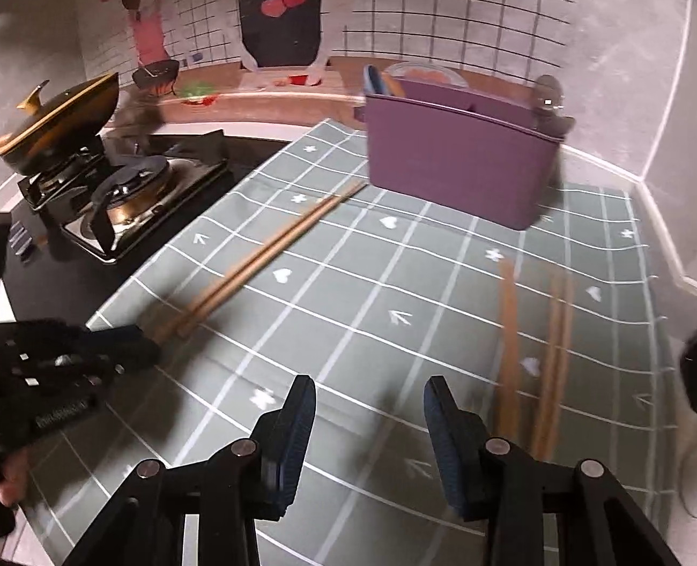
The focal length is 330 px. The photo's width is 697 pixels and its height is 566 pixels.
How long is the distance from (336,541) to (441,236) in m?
0.245

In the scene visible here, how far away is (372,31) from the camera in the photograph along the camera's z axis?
342 mm

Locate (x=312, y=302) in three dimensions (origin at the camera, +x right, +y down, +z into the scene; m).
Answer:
(-0.026, 0.014, 0.238)

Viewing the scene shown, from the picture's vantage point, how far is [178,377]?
0.196 metres

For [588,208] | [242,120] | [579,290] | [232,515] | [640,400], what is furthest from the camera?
[242,120]

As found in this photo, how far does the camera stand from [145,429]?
17.0cm

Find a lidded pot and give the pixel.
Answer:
(60, 123)

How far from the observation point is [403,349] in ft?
0.681

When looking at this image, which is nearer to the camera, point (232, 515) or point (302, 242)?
point (232, 515)

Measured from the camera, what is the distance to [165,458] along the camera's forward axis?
15.8 centimetres

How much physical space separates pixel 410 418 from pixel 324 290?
4.49 inches

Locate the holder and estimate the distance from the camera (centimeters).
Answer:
(457,165), 27.8 centimeters

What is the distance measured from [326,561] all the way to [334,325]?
15.0 centimetres

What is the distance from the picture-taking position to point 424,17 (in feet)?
0.983

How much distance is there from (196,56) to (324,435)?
66.9 cm

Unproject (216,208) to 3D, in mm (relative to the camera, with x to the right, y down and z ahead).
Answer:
(-137, -77, 317)

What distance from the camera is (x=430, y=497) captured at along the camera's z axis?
14.2 cm

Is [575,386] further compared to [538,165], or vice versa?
[538,165]

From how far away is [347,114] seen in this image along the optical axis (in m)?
0.438
